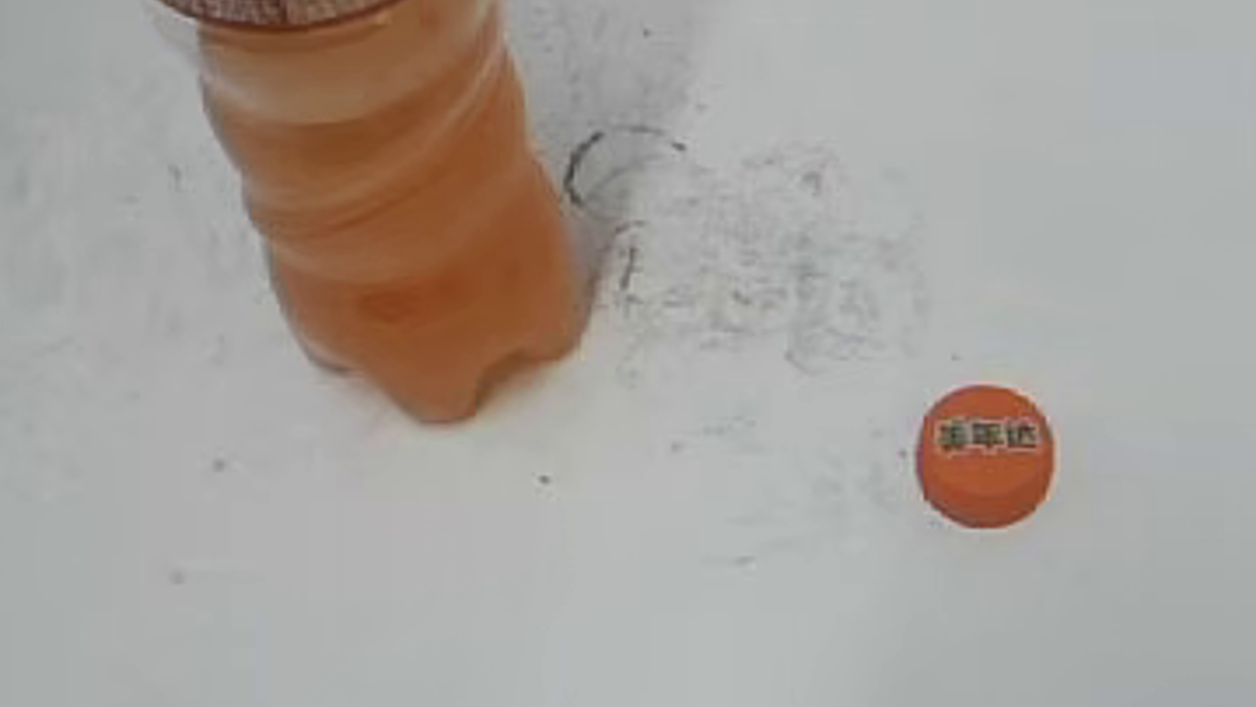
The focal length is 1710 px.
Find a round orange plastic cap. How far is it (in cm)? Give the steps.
Position in the image: (988, 442)
Edge pixels: (986, 386), (986, 526)
Size in the image = 526 - 386 = 140 px
Real size ≈ 3.0 cm
Distance from the camera = focal length × real size / size in the image = 1710 × 3.0 / 140 = 36.6 cm
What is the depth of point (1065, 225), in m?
0.399
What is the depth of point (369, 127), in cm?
29.3
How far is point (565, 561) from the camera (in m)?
0.356
